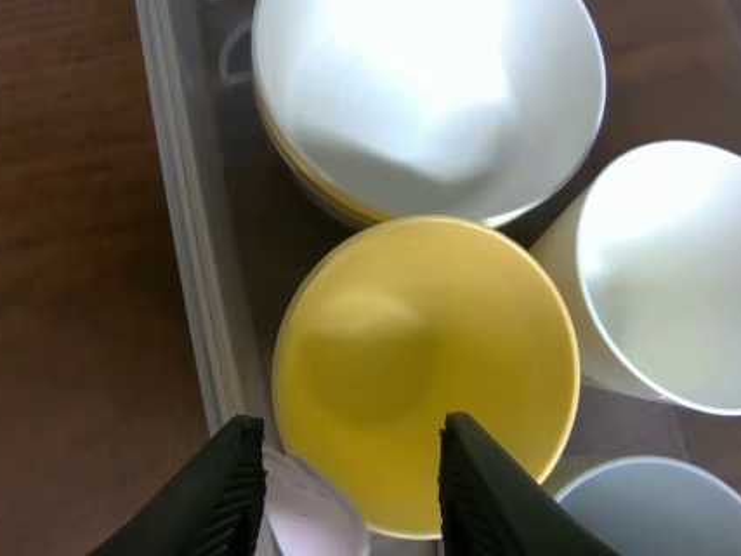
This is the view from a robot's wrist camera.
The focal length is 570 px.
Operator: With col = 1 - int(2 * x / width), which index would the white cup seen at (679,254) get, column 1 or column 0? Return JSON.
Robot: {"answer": "column 0"}
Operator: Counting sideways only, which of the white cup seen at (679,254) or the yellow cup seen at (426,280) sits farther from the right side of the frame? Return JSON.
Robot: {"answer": "the yellow cup"}
